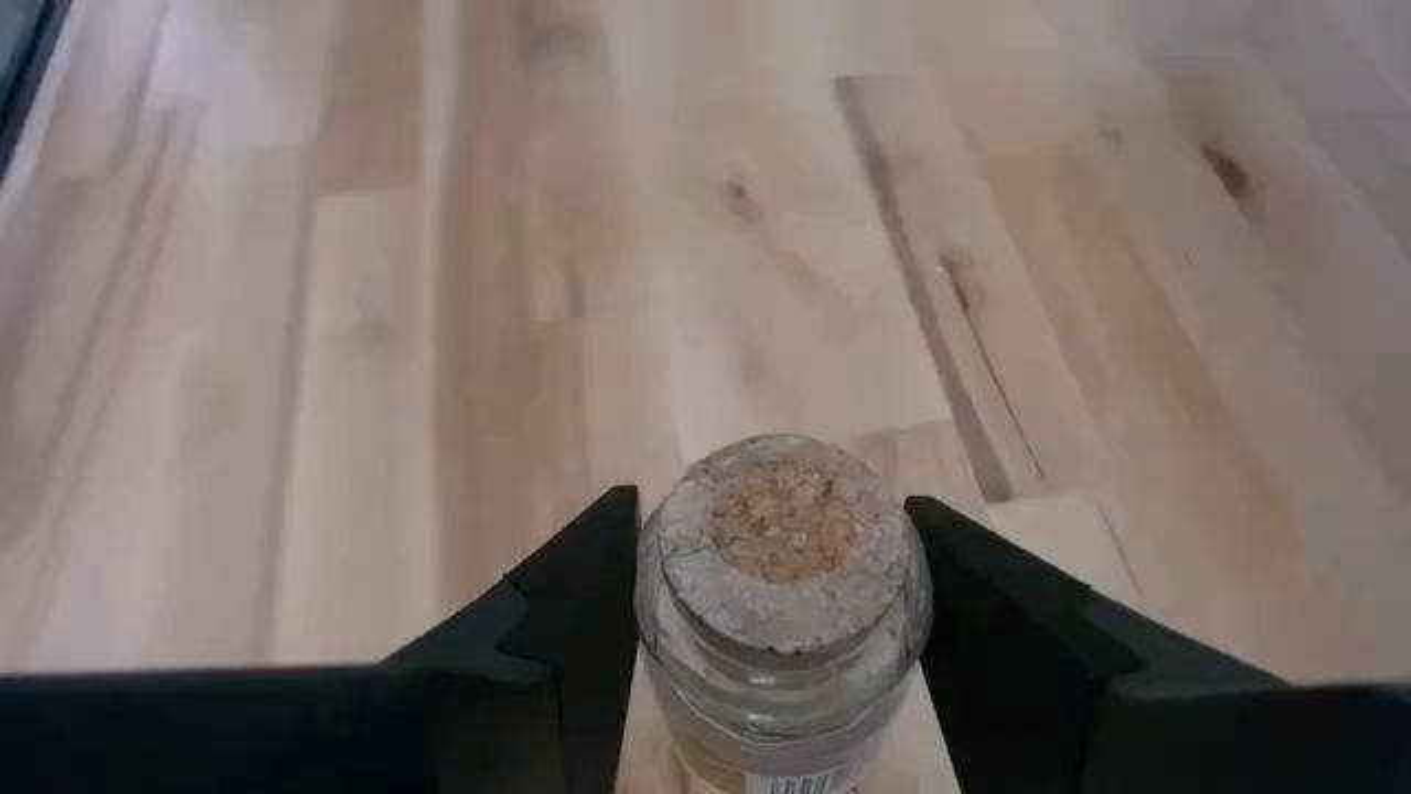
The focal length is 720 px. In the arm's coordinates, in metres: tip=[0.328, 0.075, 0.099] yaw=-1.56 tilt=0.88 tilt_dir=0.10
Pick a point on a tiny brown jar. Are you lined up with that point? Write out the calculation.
Tiny brown jar: at (781, 578)
Where the gripper would land, going straight down: (778, 524)
Offset right in the image ~ 0.000 m
Offset up in the image ~ -0.015 m
Image right, in the arm's axes = (cos(yaw), sin(yaw)) = (cos(-1.56), sin(-1.56)) = (0.011, -1.000)
Image up, in the arm's axes = (-sin(yaw), cos(yaw)) = (1.000, 0.011)
Move = offset right * image right + offset up * image up = 0.000 * (0.011, -1.000) + (-0.015) * (1.000, 0.011) = (-0.015, 0.000) m
New position = tip + move = (0.328, 0.075) + (-0.015, 0.000) = (0.313, 0.075) m
Length of the move = sqrt((-0.015)**2 + 0.000**2) = 0.015 m
Lined up (within 0.02 m)? 0.015 < 0.02, so yes
